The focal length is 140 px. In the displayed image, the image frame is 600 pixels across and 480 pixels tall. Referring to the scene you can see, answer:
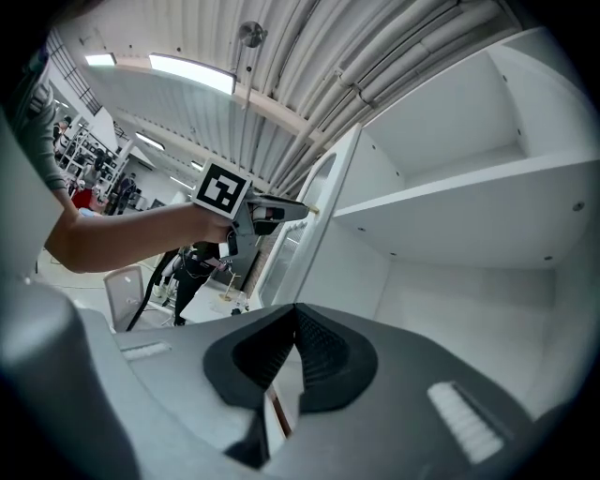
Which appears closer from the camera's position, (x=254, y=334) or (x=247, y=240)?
(x=254, y=334)

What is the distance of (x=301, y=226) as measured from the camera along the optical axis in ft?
1.258

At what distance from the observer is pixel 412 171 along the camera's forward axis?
389mm

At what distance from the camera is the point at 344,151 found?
332 mm

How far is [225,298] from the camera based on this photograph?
5.032 feet

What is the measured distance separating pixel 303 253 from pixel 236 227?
13.2 cm

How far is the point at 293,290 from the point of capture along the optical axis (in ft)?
0.822

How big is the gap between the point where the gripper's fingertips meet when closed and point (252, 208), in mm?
159

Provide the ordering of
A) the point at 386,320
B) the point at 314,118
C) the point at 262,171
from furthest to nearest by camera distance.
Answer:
1. the point at 262,171
2. the point at 314,118
3. the point at 386,320

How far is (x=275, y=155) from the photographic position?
7.009 ft

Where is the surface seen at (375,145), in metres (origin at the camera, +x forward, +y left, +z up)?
(0.368, -0.239, 0.284)

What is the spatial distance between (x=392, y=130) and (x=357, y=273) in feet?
1.349

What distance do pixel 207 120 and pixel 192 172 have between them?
290.8 centimetres

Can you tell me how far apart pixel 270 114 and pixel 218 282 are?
2.299 meters

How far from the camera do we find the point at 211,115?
161.9 cm

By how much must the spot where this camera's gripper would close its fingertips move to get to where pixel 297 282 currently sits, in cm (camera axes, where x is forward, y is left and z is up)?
(14.7, -0.5, -3.1)

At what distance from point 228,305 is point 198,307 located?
389mm

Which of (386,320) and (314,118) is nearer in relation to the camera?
(386,320)

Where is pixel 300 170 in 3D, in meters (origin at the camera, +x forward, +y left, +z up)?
(1.635, -0.020, 0.809)

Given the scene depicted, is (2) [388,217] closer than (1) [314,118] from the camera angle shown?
Yes

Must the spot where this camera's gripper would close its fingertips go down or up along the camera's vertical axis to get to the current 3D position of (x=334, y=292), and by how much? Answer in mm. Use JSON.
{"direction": "down", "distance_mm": 64}

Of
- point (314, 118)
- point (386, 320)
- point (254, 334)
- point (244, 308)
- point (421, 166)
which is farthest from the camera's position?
point (244, 308)

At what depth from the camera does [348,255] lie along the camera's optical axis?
29.8 centimetres

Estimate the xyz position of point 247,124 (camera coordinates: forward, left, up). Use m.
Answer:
(1.653, 0.724, 1.605)

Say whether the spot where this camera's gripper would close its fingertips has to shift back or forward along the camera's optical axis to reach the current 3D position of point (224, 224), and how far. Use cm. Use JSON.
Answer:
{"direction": "forward", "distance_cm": 10.1}

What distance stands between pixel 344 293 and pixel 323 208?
189 millimetres

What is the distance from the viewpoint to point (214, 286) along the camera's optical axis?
1.711 meters
